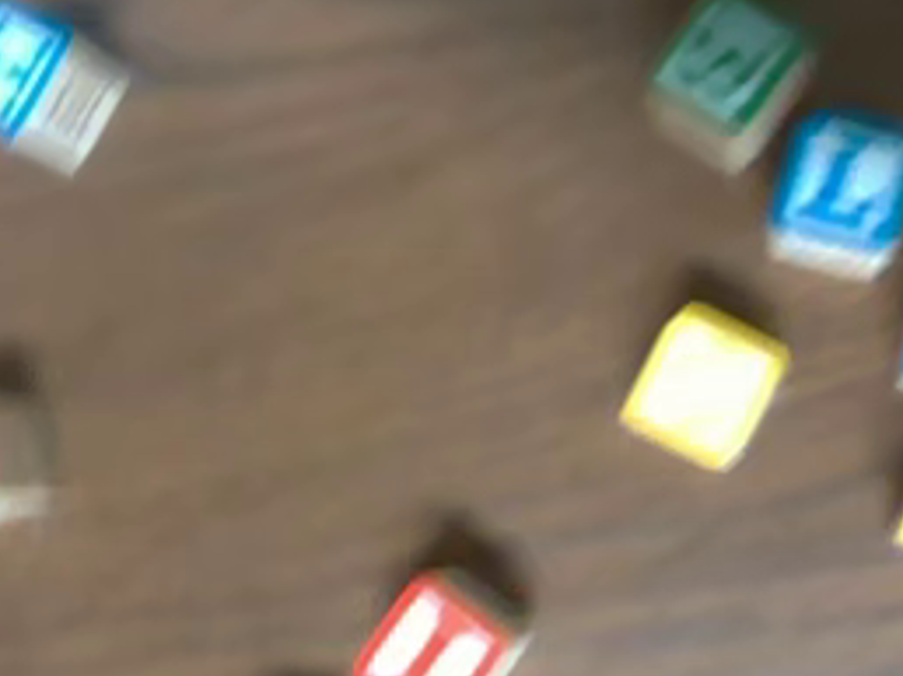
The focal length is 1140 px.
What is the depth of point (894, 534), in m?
0.30
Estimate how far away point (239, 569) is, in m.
0.32
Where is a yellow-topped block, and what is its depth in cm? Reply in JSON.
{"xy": [698, 397], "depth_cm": 28.1}
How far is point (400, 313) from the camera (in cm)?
32.4
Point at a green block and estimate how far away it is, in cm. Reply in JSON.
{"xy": [740, 47], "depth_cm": 28.7}
